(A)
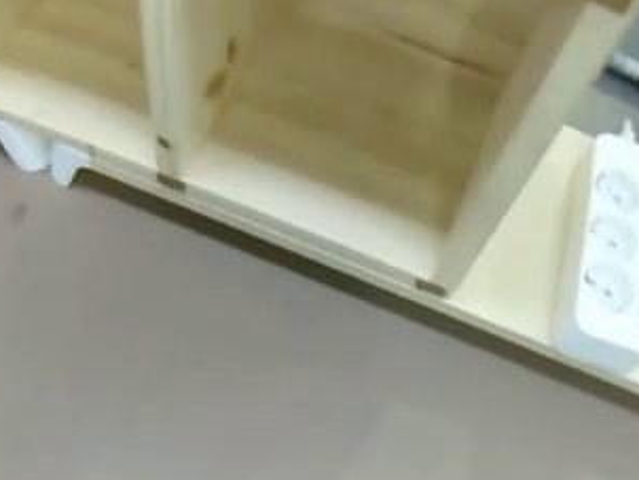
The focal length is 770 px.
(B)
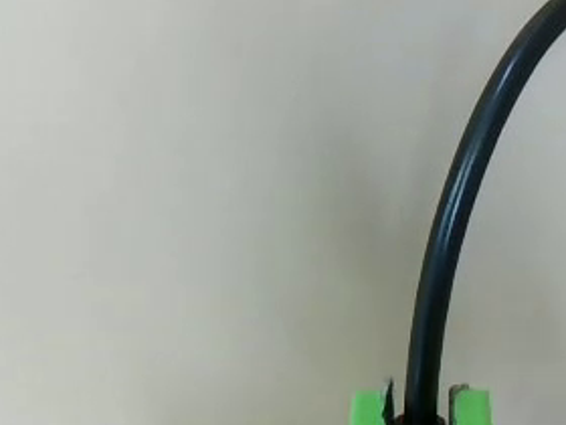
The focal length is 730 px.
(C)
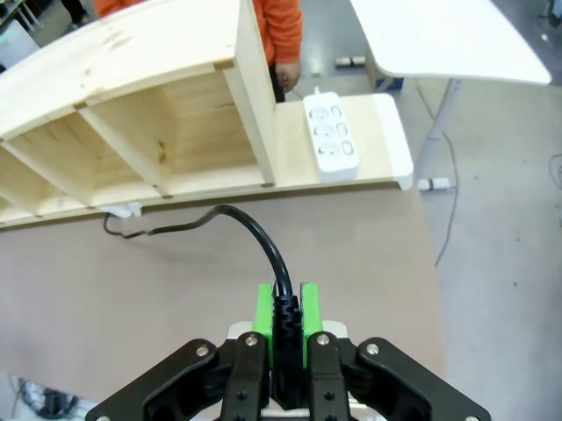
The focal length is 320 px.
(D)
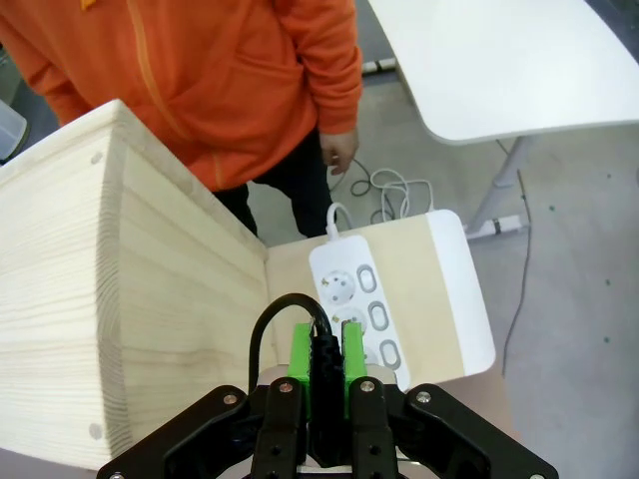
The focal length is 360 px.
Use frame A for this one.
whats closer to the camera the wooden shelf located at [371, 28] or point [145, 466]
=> Of the wooden shelf located at [371, 28] and point [145, 466], the shallower in depth is point [145, 466].
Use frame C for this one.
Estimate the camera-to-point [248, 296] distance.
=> The range from the camera to point [248, 296] is 54.0 cm.
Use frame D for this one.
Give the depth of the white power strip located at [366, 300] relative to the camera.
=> Looking through the camera, the white power strip located at [366, 300] is about 37.2 cm away.
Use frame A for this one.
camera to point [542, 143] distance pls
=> The distance between the lens and point [542, 143] is 35.0 cm.
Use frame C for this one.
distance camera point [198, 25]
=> The distance between the lens and point [198, 25] is 32.2 cm.
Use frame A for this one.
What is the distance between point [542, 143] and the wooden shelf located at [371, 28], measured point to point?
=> The segment joining point [542, 143] and the wooden shelf located at [371, 28] has a length of 26.4 cm.
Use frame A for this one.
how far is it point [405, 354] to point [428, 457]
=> The estimated distance from point [428, 457] to point [405, 354] is 7.7 cm.
